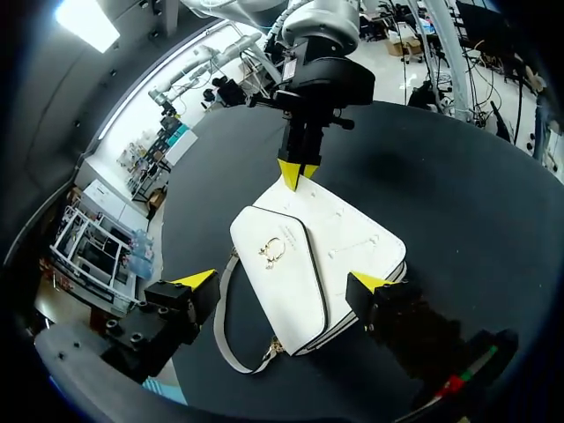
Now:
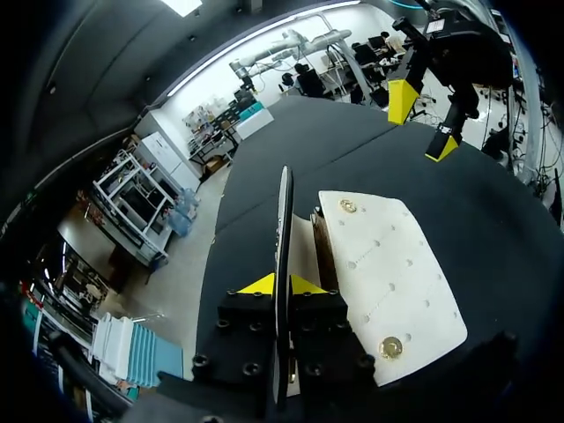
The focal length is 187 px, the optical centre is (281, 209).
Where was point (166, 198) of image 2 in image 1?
[121, 245]
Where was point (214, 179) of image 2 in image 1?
[160, 213]
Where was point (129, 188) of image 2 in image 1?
[83, 244]
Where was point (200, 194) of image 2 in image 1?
[151, 232]
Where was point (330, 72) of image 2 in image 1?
[248, 78]
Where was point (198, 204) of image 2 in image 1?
[152, 242]
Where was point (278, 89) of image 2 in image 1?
[200, 107]
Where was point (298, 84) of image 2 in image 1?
[219, 97]
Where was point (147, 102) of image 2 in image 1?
[81, 150]
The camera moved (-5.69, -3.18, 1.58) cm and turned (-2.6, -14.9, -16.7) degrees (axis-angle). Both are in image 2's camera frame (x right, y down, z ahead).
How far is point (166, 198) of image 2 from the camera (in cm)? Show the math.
Same point in image 1: (121, 245)
Lens distortion: too large to triangulate
Depth ≈ 333.1 cm
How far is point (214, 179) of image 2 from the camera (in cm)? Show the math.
Same point in image 1: (160, 213)
Lens distortion: too large to triangulate
Depth ≈ 443.6 cm
